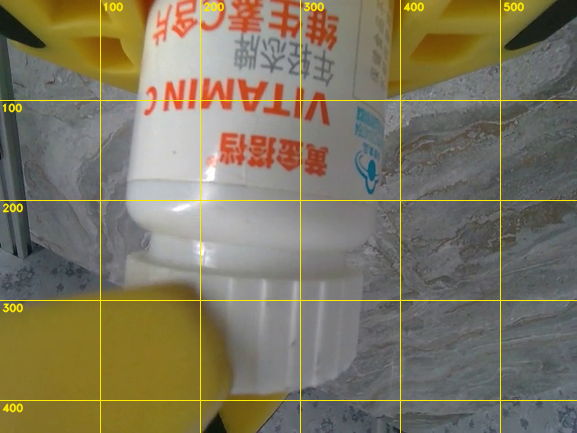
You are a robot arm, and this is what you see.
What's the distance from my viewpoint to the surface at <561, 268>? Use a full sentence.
The surface at <561, 268> is at a depth of 12.5 in.
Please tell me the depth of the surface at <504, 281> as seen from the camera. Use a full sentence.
Relative to the camera, the surface at <504, 281> sits at a depth of 13.6 in.
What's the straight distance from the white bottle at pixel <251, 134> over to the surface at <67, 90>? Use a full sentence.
The white bottle at pixel <251, 134> and the surface at <67, 90> sit about 15.1 in from each other.
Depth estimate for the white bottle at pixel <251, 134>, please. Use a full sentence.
In camera coordinates, the white bottle at pixel <251, 134> has a depth of 1.8 in.
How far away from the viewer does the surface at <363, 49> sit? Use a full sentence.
Seen from the camera, the surface at <363, 49> lies at a depth of 2.0 in.
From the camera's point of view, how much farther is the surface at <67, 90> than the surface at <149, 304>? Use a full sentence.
The distance from the camera to the surface at <67, 90> minus the distance to the surface at <149, 304> comes out to 12.0 in.
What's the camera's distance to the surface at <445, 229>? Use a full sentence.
The distance between the lens and the surface at <445, 229> is 12.8 in.
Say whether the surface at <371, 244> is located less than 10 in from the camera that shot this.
no
